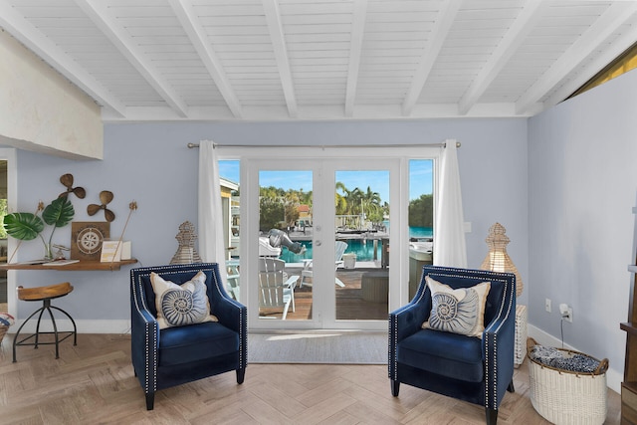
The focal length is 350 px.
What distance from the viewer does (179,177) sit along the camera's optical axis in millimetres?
3854

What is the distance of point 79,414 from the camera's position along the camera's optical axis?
7.55 ft

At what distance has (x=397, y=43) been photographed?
2664mm

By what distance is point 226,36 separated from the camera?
2549 millimetres

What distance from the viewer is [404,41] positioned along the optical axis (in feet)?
8.66

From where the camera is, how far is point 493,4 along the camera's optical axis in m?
2.22

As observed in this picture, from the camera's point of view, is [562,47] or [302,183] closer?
[562,47]

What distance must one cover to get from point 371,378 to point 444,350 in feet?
2.59

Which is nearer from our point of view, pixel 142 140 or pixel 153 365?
pixel 153 365

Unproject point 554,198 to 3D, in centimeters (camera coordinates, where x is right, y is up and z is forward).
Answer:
(221, 13, 332)

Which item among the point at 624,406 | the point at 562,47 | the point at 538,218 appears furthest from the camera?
the point at 538,218

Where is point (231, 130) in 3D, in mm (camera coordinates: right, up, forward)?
(-949, 889, 3861)

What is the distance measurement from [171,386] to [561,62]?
3888 millimetres

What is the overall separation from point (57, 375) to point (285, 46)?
3.15 meters

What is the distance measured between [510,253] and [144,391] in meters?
3.58

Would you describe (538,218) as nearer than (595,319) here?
No

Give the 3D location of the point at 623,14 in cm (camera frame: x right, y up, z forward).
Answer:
(200, 130, 233)

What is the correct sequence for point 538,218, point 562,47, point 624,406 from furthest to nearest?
1. point 538,218
2. point 562,47
3. point 624,406

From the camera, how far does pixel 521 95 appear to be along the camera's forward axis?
354cm

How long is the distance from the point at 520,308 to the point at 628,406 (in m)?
1.10

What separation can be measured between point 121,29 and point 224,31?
695 millimetres

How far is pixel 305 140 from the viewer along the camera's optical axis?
384 cm

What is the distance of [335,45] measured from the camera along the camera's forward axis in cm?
267
